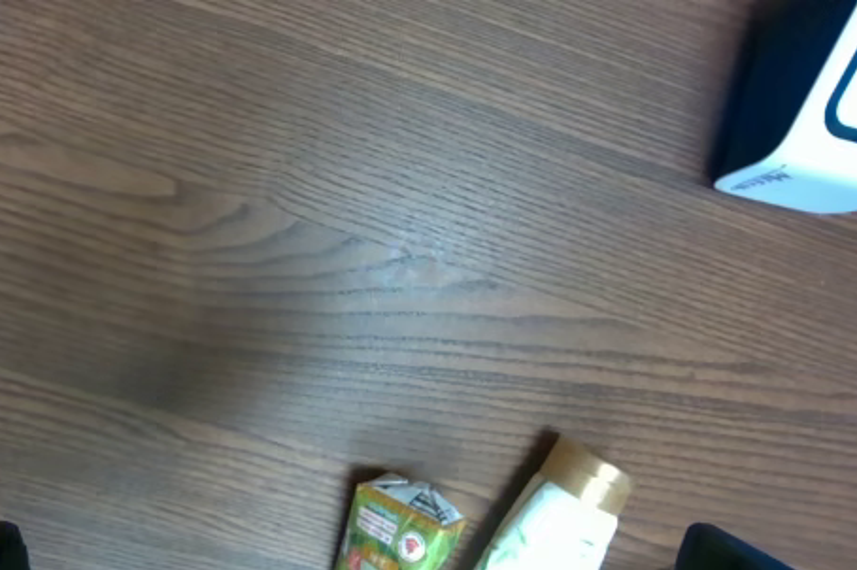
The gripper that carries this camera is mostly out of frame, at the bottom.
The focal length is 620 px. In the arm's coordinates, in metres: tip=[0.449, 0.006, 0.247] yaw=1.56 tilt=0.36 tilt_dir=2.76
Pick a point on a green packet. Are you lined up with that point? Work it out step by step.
Green packet: at (403, 525)
Spot straight below the gripper: (276, 349)
Gap right in the image ≈ 0.062 m
Gap up in the image ≈ -0.084 m
Image right, in the arm's axes = (cos(yaw), sin(yaw)) = (cos(1.56), sin(1.56)) = (0.011, 1.000)
Image up, in the arm's axes = (-sin(yaw), cos(yaw)) = (-1.000, 0.011)
Move = gap right × image right + gap up × image up = 0.062 × (0.011, 1.000) + (-0.084) × (-1.000, 0.011) = (0.085, 0.061) m
Goal = tip + move = (0.449, 0.006) + (0.085, 0.061) = (0.534, 0.067) m
Length of the move = √(0.085² + 0.061²) = 0.105 m
Lined up (within 0.02 m)? 0.105 ≥ 0.02, so no
